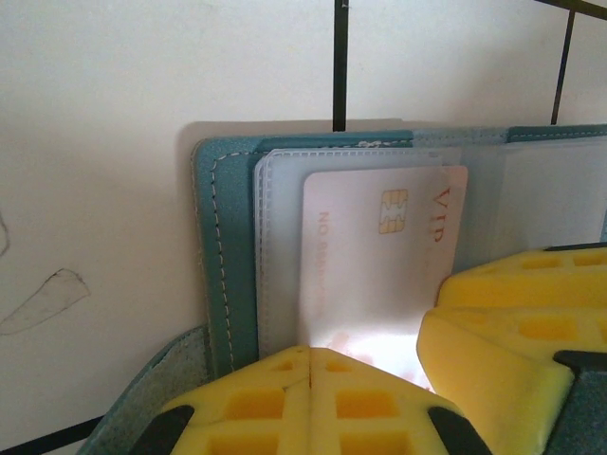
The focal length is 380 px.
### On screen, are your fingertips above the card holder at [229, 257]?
No

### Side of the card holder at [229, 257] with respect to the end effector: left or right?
Left

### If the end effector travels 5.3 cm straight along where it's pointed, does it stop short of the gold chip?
No

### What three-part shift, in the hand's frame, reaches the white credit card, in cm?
Right 1.4 cm; up 2.3 cm; forward 1.4 cm

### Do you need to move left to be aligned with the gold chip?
No

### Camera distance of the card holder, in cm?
8.1 cm

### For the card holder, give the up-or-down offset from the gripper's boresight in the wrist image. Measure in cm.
Up 3.1 cm

